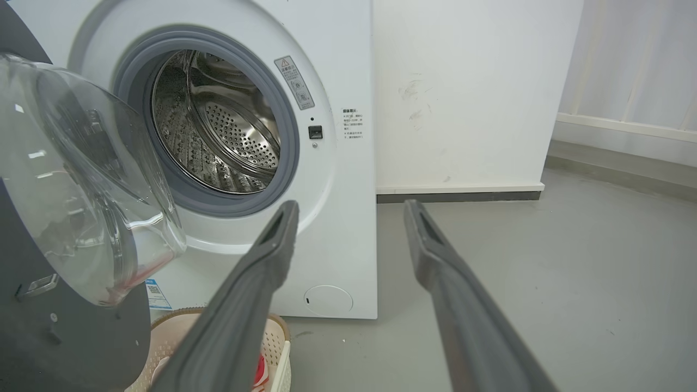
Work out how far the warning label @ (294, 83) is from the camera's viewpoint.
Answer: 16.5in, roughly.
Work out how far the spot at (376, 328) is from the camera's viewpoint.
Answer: 26.2in, roughly.
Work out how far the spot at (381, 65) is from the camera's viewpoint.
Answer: 36.4in, roughly.
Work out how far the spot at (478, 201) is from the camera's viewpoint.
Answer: 44.9in, roughly.
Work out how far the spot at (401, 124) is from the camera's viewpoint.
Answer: 39.9in, roughly.
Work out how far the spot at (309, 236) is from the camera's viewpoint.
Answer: 21.2in, roughly.
